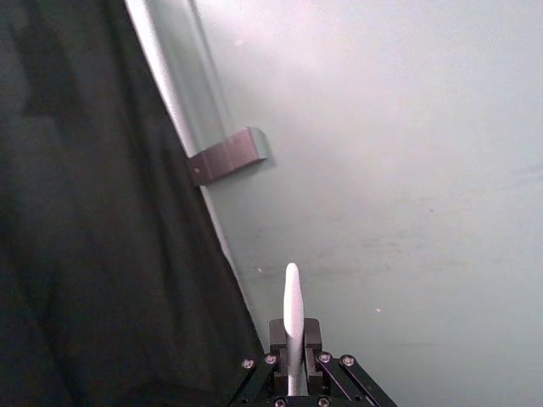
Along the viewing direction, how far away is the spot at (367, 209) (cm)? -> 75.9 centimetres
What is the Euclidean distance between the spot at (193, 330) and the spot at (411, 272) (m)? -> 0.645 metres
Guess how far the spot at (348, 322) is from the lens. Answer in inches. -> 33.7 inches
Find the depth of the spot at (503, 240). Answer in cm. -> 62.3 centimetres
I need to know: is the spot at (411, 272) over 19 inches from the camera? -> yes
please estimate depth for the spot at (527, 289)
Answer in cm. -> 61.9 centimetres
